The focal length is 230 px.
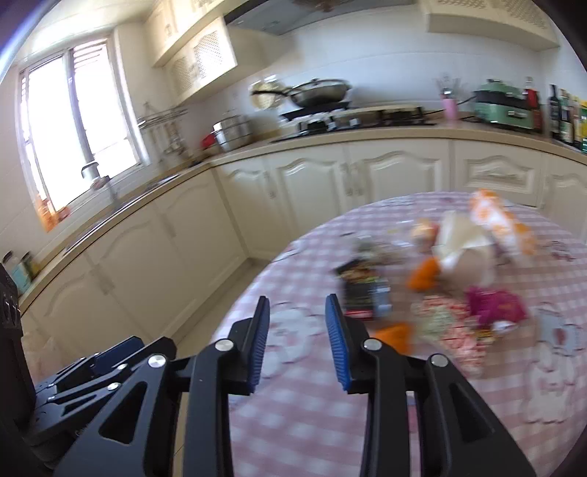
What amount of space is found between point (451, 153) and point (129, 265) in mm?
1373

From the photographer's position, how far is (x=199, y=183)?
3.714 ft

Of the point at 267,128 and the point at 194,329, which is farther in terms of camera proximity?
the point at 267,128

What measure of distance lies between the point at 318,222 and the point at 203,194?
0.65 metres

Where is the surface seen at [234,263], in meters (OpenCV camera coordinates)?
(-0.395, 0.115, 1.429)

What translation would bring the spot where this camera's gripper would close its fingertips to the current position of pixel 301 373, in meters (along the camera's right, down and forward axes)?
(0.003, 0.068, 0.035)

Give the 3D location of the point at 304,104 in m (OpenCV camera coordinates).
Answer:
(0.042, -0.680, 0.941)

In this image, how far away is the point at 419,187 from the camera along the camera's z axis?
0.72 metres

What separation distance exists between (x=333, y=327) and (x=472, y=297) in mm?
118

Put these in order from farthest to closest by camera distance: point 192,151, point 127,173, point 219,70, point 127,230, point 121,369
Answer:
1. point 192,151
2. point 127,173
3. point 219,70
4. point 127,230
5. point 121,369

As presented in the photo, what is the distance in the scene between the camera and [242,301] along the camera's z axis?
258 mm

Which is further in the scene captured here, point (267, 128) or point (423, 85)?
point (267, 128)

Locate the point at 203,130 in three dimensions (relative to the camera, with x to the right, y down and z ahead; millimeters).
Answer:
(-779, -976, 1629)

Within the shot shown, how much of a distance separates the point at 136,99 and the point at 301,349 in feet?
6.18

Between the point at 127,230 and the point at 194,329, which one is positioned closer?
the point at 127,230

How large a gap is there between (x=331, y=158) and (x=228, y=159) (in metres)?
0.56

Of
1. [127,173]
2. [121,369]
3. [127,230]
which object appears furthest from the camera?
[127,173]

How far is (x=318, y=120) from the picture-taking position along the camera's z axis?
101.9 centimetres

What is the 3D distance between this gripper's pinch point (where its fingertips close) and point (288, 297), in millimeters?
120

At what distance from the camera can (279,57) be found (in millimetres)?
1111

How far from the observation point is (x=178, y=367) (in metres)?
0.07

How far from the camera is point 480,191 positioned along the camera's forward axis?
0.22 metres

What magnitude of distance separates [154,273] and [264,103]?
4.216 ft

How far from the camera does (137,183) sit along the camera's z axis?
1272 millimetres

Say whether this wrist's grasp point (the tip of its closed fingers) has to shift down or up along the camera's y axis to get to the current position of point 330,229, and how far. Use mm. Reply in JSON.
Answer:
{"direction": "up", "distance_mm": 61}

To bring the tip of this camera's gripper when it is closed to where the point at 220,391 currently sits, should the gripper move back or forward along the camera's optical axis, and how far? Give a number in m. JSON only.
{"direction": "back", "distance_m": 0.074}

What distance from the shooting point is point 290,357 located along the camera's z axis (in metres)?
0.18
